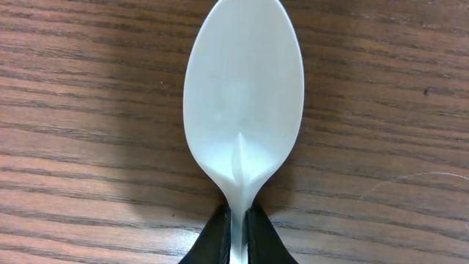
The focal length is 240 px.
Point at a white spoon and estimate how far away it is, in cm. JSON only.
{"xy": [242, 95], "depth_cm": 8.0}
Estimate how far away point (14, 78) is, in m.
0.08
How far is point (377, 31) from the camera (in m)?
0.08
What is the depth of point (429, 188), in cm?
9.5
